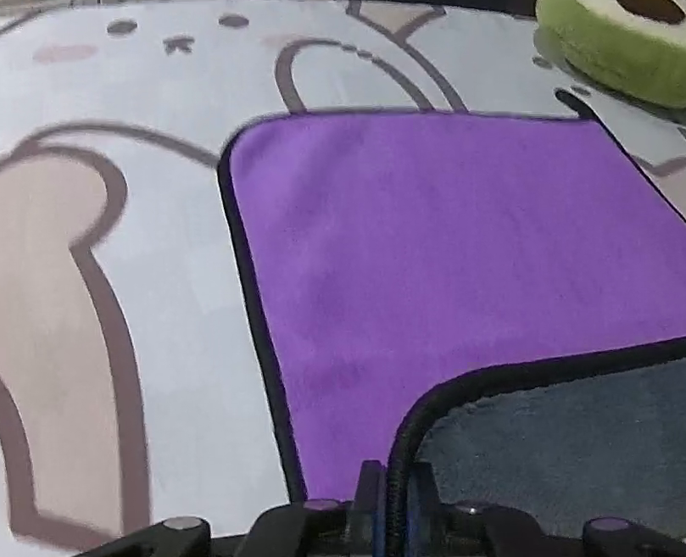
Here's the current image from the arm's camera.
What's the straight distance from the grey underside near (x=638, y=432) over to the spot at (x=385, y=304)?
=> 13.3 centimeters
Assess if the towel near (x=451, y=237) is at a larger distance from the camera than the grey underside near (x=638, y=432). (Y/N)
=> Y
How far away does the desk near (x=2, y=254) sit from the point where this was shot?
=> 27.9 centimeters
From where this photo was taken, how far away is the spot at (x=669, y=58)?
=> 43.4 centimeters
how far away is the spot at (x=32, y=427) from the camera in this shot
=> 22.4 centimeters
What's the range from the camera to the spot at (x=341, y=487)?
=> 22.2 centimeters
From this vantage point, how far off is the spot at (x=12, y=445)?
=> 21.7 centimeters
